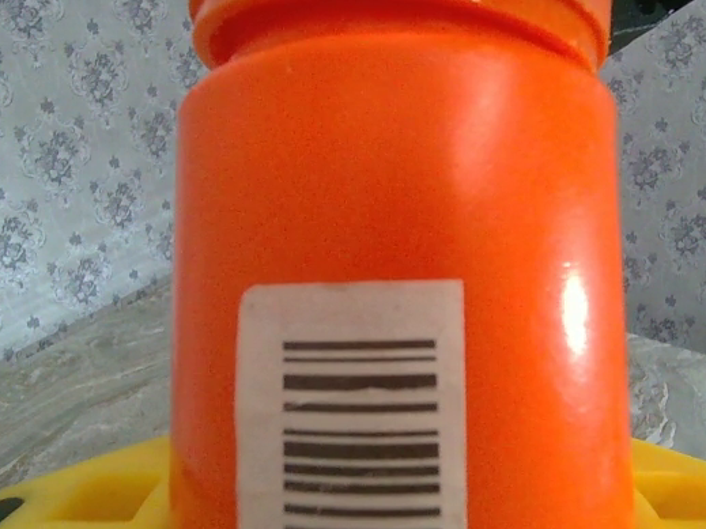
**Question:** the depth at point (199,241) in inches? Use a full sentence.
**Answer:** Point (199,241) is at a depth of 2.0in.

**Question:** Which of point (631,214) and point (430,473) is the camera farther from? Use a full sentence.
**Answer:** Looking at point (631,214) and point (430,473), the one further back is point (631,214).

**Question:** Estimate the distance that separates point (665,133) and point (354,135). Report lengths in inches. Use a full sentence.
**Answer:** Measured point to point, point (665,133) and point (354,135) are 23.8in apart.

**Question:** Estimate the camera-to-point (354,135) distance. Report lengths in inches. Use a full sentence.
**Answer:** The depth of point (354,135) is 1.7in.

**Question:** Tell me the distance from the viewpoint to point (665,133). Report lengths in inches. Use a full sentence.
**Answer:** From the viewpoint of this photo, point (665,133) is 21.0in away.

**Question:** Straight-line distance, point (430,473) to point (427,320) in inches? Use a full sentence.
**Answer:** The 3D distance between point (430,473) and point (427,320) comes to 0.5in.

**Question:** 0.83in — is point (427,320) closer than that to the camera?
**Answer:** No.

